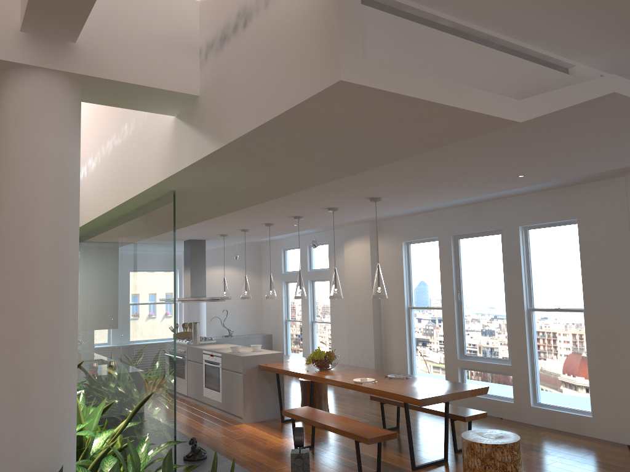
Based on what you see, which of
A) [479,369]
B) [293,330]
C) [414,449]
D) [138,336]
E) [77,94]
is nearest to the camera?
[77,94]

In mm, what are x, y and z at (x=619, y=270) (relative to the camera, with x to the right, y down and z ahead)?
(3126, 356, 5594)

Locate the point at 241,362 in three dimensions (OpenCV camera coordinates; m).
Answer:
(-0.93, 1.60, 6.89)

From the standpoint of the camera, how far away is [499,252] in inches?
273

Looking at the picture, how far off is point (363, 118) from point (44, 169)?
1.30 m

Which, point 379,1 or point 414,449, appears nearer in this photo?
point 379,1

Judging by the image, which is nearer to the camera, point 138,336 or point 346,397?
point 138,336

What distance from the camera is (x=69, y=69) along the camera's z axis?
7.51 feet

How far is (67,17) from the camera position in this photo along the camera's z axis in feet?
6.88

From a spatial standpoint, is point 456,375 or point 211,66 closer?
point 211,66

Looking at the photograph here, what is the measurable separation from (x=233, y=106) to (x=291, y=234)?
26.7 feet

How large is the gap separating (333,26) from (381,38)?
1.04ft

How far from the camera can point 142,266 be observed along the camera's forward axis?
3.80 metres

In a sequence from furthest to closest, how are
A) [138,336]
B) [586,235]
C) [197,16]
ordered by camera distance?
[586,235] → [138,336] → [197,16]

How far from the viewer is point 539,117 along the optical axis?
9.64ft

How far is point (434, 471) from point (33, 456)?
12.1ft

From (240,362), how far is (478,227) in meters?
3.53

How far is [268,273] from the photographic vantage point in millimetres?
11766

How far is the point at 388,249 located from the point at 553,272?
276 cm

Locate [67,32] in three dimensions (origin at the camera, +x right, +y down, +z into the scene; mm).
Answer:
(-1007, -827, 2220)

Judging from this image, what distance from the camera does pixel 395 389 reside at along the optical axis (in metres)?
5.02

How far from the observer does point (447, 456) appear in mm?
5117

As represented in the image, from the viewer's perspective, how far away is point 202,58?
102 inches
